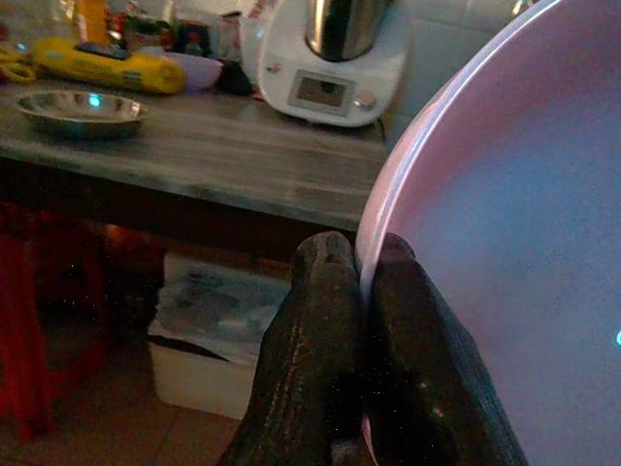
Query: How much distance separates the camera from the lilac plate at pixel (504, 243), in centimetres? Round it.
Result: 12
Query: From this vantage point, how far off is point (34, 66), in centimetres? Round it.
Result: 72
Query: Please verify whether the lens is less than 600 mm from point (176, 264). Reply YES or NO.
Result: NO
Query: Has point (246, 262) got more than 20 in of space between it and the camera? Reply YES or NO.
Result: YES
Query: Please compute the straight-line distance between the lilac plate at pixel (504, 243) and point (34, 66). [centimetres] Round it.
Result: 88
